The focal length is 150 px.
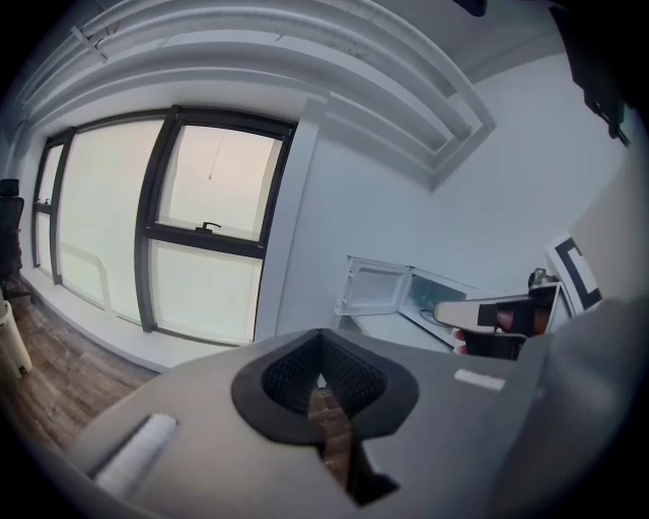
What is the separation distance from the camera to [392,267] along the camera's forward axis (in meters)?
0.636

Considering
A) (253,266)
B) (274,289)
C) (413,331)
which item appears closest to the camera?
(413,331)

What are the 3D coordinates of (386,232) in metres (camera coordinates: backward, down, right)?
(-0.907, -0.161, 0.401)

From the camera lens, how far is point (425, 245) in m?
0.987

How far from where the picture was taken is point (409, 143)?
0.856m

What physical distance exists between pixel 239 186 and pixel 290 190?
1.457 feet

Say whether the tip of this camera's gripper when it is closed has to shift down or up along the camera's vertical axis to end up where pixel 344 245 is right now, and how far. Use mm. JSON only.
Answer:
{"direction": "up", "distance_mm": 123}

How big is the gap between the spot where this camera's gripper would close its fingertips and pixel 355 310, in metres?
0.542

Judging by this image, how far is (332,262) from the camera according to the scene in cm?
82.8

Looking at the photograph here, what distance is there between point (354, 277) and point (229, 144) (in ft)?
3.625

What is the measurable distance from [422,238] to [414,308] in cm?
58.4

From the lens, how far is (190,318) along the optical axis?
883 mm

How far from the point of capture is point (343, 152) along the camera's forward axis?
29.02 inches

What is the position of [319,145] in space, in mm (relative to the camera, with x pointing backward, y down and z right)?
(-695, -592, -14)

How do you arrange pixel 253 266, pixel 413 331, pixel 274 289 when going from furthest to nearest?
pixel 253 266 > pixel 274 289 > pixel 413 331

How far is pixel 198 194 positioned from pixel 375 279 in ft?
3.757

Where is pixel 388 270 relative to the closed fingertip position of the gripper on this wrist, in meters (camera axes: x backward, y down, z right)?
(-0.521, -0.002, 0.279)

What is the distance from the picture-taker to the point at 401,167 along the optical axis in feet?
2.838

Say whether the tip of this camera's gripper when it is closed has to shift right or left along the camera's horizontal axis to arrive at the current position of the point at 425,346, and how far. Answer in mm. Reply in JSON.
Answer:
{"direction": "right", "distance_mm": 373}

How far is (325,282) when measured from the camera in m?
0.836

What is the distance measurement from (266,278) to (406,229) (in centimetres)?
92.0

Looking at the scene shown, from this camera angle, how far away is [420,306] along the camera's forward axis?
2.456 ft

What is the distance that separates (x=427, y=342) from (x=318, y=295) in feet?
1.868

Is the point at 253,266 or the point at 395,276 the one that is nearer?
the point at 395,276

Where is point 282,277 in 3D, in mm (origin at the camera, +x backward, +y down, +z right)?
(-734, 93, -198)

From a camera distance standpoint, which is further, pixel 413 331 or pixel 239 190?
pixel 239 190

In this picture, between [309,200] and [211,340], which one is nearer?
[309,200]
